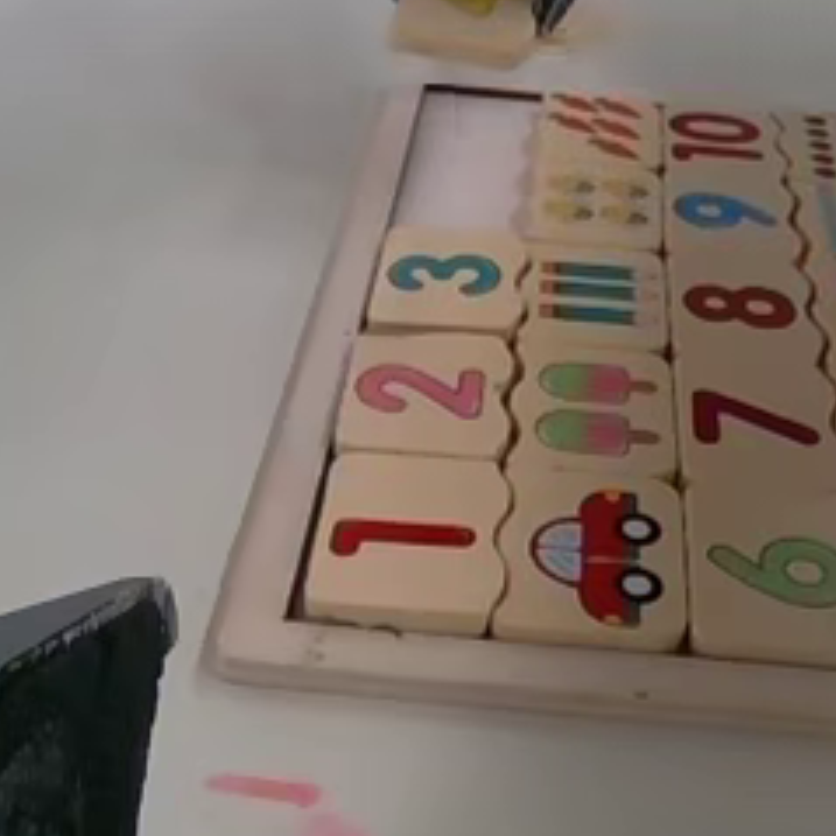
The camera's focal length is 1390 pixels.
camera depth of the tile near 407,561: 20.5 cm
the tile near 407,561 est. width: 2.7 cm
